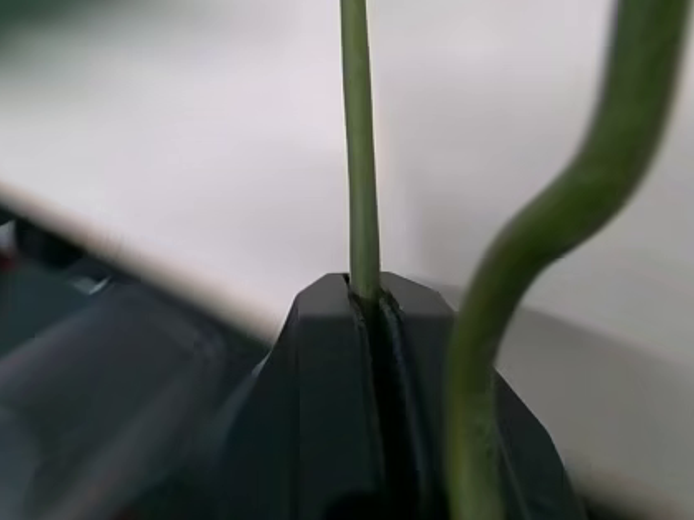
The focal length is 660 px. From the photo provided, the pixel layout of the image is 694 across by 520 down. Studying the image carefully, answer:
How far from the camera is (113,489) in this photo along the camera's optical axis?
0.933ft

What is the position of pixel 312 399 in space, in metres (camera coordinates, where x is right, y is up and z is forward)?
(-0.003, -0.014, 0.064)

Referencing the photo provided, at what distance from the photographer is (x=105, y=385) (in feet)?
1.029

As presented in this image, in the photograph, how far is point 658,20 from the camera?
53mm

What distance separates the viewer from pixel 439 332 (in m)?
0.074

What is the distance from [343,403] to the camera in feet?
0.212

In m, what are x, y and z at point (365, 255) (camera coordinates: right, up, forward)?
(0.002, 0.001, 0.090)

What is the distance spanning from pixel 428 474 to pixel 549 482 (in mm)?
11

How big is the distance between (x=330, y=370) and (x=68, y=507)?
23.9 centimetres

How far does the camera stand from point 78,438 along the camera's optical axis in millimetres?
281

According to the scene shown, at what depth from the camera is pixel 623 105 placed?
0.055 metres

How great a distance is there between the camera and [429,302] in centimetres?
7.9

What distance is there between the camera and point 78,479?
0.269m

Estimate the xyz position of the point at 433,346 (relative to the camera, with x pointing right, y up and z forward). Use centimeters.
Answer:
(0.9, -0.9, 7.2)

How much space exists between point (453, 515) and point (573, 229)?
0.092 ft
